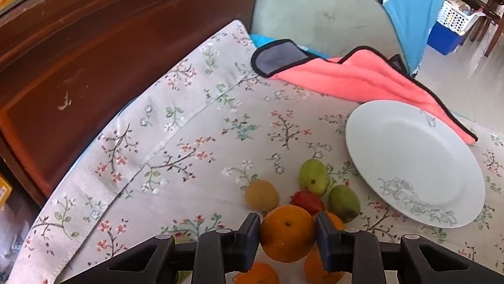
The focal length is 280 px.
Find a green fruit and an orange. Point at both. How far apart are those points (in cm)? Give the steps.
Green fruit: pixel (315, 179), depth ≈ 25.2 cm
Orange: pixel (288, 229), depth ≈ 13.9 cm
Difference in the image plane ≈ 2.8 cm
Depth difference = 25.2 - 13.9 = 11.3 cm
Straight-line distance = √(difference in the image plane² + depth difference²) = √(2.8² + 11.3²) = 11.6 cm
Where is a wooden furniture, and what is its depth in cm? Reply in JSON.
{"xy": [82, 47], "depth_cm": 17.2}
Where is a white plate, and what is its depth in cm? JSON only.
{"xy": [405, 152], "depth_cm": 33.2}
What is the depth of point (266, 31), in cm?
50.1
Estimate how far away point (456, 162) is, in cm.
33.9
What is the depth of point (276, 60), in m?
0.394
